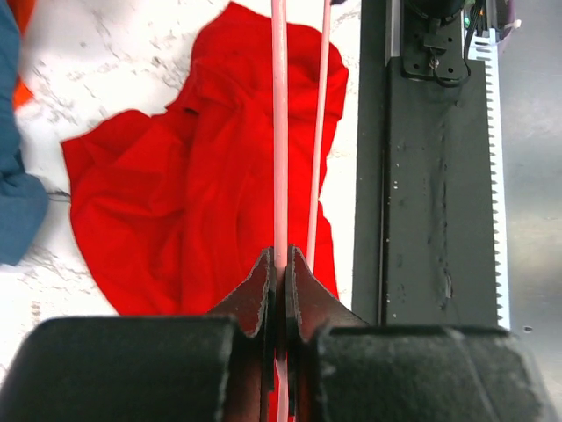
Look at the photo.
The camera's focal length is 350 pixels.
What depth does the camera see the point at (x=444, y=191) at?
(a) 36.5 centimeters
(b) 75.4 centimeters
a
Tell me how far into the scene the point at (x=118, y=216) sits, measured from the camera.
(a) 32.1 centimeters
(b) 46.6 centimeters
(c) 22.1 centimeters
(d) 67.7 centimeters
a
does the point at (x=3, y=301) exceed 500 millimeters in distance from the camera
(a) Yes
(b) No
b
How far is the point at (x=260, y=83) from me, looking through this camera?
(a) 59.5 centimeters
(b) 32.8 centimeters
b
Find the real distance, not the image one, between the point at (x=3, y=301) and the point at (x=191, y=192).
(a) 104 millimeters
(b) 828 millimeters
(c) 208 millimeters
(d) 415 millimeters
c
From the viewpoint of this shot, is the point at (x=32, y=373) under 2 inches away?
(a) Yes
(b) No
a
